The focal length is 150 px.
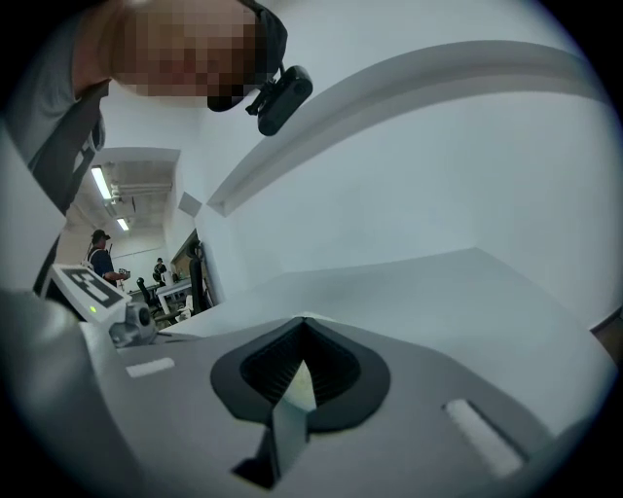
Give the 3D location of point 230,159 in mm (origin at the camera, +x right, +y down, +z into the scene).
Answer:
(-515, -564, 803)

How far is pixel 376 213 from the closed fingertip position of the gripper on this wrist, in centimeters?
55.5

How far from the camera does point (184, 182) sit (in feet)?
3.299

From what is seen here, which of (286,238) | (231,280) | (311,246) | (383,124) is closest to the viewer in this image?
(383,124)

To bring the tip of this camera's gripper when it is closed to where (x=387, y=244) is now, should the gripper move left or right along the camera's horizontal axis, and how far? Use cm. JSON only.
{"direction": "right", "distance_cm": 32.2}

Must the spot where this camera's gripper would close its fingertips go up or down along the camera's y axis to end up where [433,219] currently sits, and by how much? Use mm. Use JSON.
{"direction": "up", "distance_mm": 148}

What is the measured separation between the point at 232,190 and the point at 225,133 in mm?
432

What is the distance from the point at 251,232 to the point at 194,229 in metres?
1.283

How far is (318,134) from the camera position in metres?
0.610

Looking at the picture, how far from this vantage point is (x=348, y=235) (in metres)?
0.638

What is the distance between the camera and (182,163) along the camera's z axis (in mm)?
995

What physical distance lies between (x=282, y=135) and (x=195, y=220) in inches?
51.65

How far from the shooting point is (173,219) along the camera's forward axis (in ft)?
8.407

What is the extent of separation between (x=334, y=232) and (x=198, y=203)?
127.3 centimetres

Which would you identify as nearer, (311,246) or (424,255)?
(424,255)

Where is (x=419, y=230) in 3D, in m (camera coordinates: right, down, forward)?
(0.406, -0.059, 0.469)

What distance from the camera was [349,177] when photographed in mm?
582

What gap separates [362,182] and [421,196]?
9.19 inches

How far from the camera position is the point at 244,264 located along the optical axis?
120.2 cm

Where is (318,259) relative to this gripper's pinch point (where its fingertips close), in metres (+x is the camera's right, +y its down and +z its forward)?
(0.055, 0.017, 0.650)

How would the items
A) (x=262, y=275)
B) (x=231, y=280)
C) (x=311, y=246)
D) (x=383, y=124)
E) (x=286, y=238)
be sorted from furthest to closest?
(x=231, y=280) > (x=262, y=275) > (x=286, y=238) > (x=311, y=246) > (x=383, y=124)

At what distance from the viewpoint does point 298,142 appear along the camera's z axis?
0.682 m

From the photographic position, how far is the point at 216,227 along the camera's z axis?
1.190 metres

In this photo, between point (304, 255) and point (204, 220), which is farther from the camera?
point (204, 220)

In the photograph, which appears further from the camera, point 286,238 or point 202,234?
point 202,234

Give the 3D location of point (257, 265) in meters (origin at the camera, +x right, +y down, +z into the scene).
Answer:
(-0.402, 0.149, 1.090)

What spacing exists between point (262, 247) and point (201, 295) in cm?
82.0
